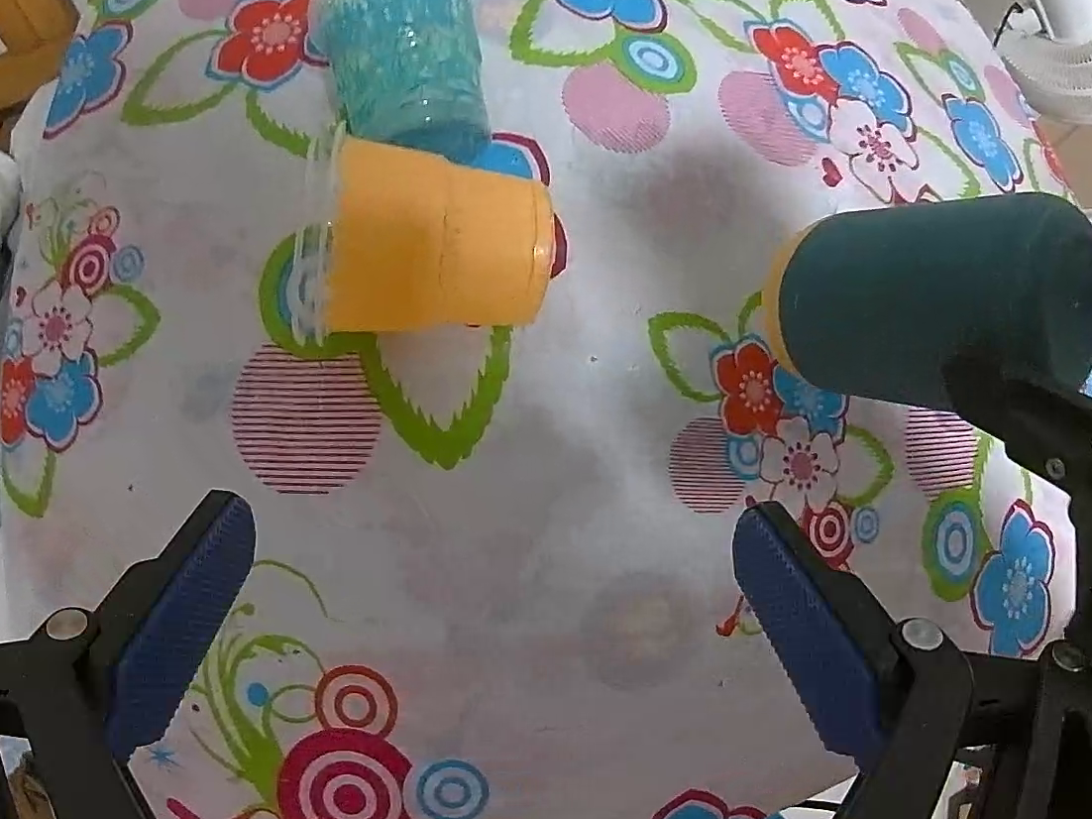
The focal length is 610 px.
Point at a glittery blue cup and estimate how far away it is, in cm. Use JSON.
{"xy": [392, 21], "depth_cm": 20.9}
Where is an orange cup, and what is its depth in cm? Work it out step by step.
Pixel: (420, 240)
Opposite edges: (300, 235), (553, 235)
Size in pixels = 553 − 300 = 253 px
Actual size ≈ 8.1 cm
Distance from the camera = focal length × actual size ÷ size in pixels = 610 × 8.1 ÷ 253 = 19.5 cm
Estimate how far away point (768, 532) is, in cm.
9.9
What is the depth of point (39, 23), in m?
0.462
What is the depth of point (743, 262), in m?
0.256
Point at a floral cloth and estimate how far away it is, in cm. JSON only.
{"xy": [491, 660], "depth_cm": 19.5}
